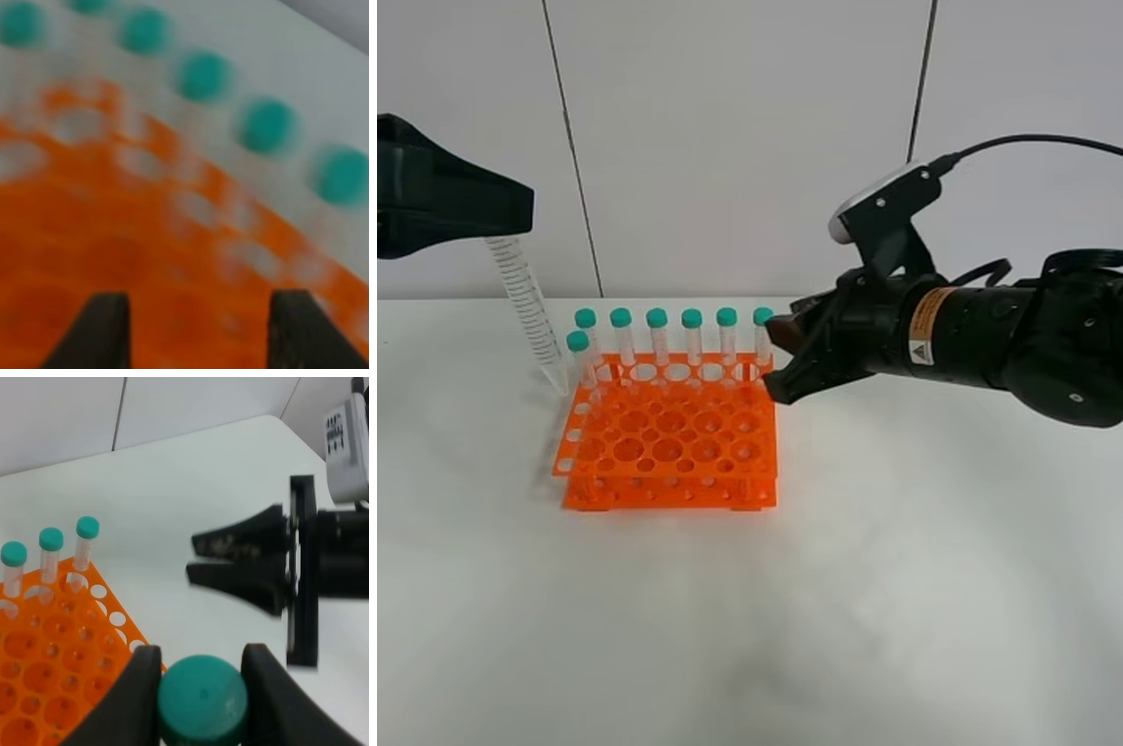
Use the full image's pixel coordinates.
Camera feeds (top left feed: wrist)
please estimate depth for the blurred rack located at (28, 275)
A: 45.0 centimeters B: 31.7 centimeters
B
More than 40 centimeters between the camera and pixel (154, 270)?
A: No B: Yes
A
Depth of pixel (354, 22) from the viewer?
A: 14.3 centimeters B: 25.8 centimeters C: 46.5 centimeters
C
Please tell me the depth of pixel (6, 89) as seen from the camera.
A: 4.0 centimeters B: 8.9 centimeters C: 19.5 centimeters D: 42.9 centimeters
D
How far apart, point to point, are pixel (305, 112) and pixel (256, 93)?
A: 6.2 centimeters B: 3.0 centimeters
B
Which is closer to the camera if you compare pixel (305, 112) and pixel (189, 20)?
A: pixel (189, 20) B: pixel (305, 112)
B
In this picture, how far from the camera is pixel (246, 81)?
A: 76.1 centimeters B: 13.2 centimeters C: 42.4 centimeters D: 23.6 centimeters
C
